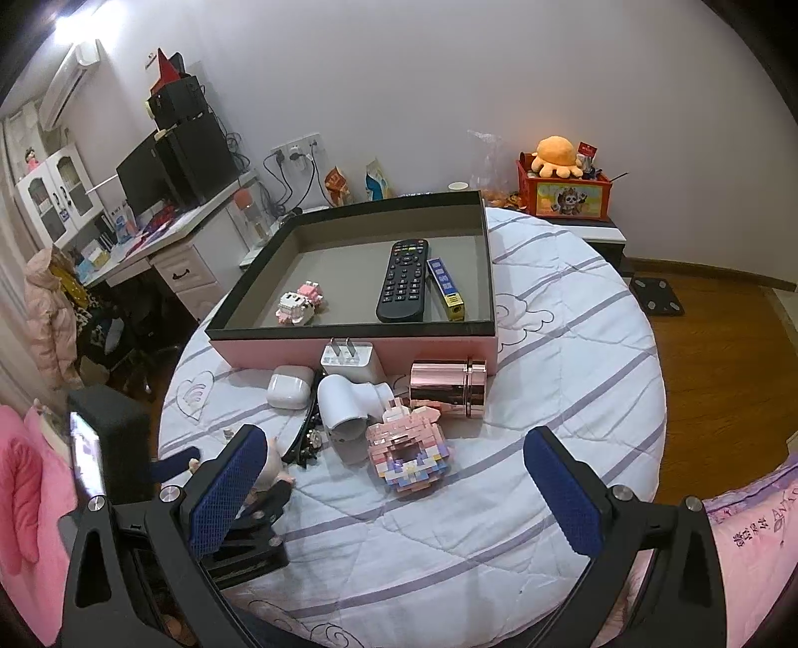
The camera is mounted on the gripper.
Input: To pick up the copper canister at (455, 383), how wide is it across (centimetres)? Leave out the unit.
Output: 5.0
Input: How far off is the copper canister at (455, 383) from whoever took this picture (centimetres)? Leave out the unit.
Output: 19.9
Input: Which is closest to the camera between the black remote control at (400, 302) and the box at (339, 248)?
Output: black remote control
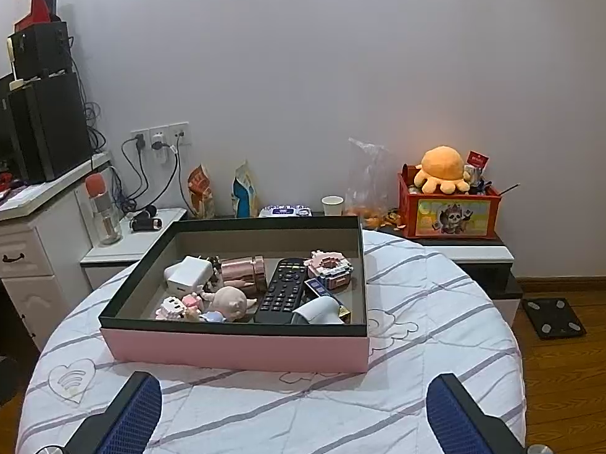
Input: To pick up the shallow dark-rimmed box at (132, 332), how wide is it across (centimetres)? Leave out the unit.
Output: 30.1
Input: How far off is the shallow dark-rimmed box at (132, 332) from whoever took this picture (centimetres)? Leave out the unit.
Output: 36.9
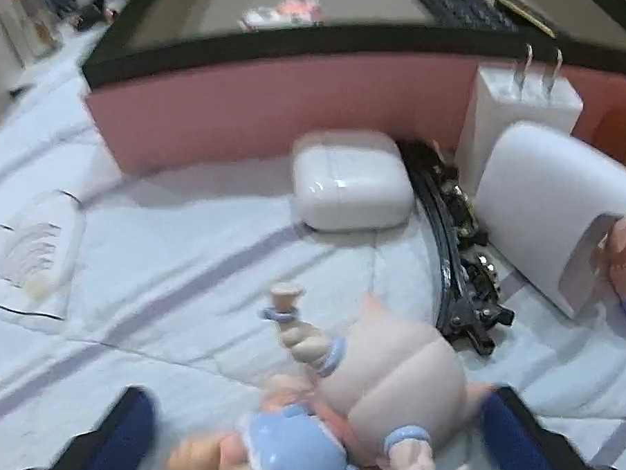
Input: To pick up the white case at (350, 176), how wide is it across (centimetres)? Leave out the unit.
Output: 4.2
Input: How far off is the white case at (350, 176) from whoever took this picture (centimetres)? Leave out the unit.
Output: 14.6
